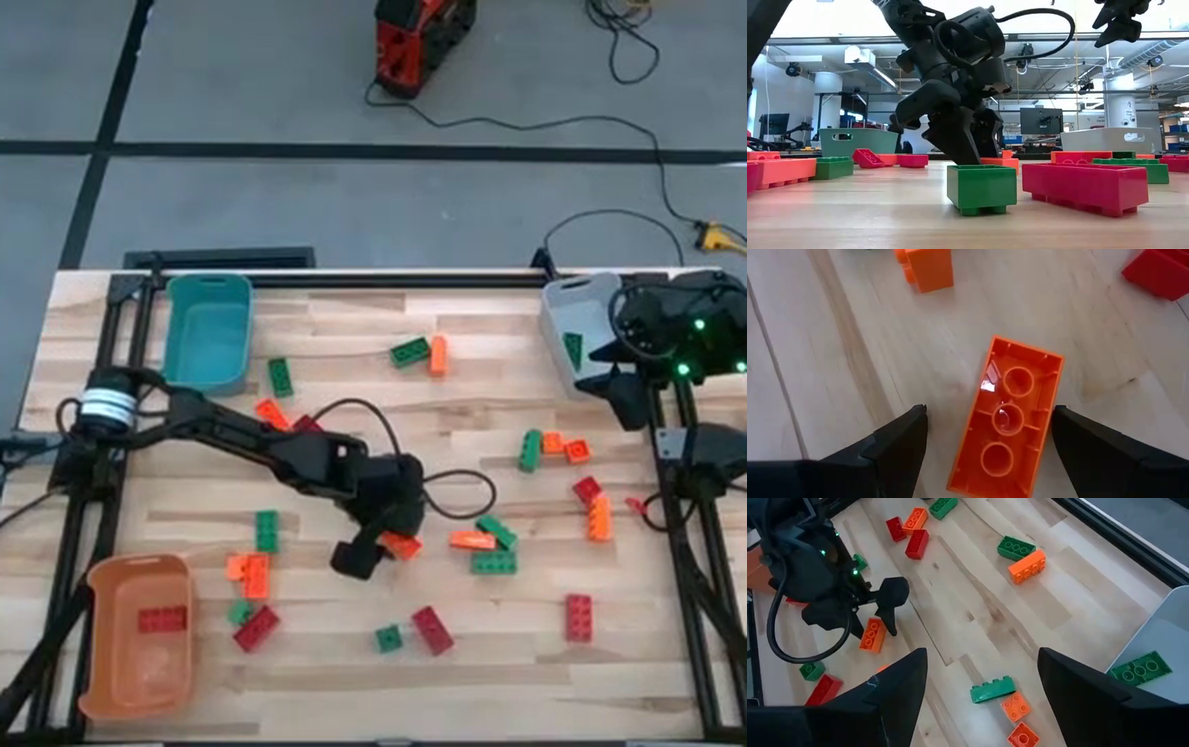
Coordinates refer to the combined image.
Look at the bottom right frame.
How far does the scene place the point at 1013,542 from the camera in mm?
425

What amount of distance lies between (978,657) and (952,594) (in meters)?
0.135

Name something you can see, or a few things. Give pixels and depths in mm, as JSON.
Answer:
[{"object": "grey bin", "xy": [1161, 653], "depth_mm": 308}]

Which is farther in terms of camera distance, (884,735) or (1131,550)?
(1131,550)

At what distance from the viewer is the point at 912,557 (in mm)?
488

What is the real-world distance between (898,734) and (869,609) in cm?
44.9

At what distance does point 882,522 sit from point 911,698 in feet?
1.958

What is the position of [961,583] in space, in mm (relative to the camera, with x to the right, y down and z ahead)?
(-11, -71, 440)

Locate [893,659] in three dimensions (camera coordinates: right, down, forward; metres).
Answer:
(-0.136, 0.071, 0.416)

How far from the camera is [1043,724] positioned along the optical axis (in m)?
0.316

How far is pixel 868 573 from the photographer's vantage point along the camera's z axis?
51.6cm

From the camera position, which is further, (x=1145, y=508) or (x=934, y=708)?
(x=1145, y=508)

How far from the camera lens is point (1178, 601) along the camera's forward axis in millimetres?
280

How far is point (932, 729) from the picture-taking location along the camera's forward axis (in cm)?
35.1

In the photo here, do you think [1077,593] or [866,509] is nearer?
[1077,593]

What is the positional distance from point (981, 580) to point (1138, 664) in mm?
277

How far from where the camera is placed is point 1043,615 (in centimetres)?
37.5

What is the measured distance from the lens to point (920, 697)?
0.303 ft
